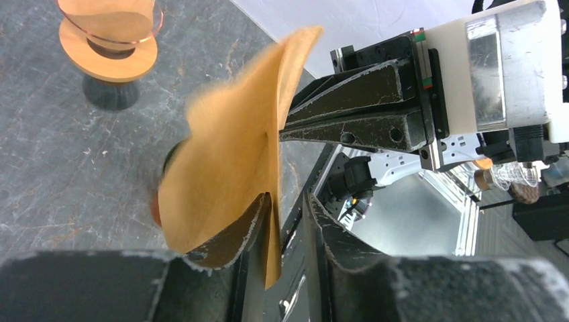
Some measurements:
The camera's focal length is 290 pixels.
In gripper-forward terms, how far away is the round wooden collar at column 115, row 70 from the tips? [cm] Approx. 27.7 centimetres
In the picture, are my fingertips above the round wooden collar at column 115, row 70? No
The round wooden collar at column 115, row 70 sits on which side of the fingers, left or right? Left
